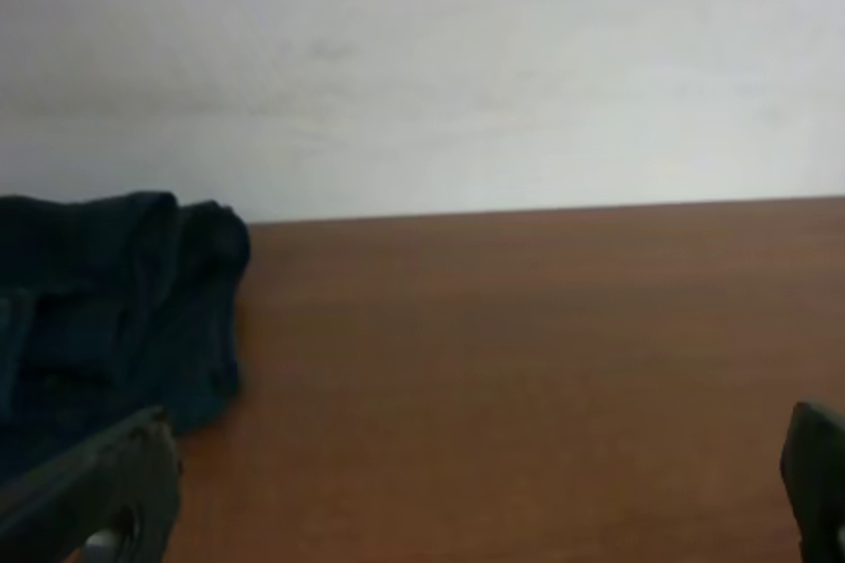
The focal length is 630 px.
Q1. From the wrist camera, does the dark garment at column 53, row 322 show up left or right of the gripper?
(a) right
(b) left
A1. b

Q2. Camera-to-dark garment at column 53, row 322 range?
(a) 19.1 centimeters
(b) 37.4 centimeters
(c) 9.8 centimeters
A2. b

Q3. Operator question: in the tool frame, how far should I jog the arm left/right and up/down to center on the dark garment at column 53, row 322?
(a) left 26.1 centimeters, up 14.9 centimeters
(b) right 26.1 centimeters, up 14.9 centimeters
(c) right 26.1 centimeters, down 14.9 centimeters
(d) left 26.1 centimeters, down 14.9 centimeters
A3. d

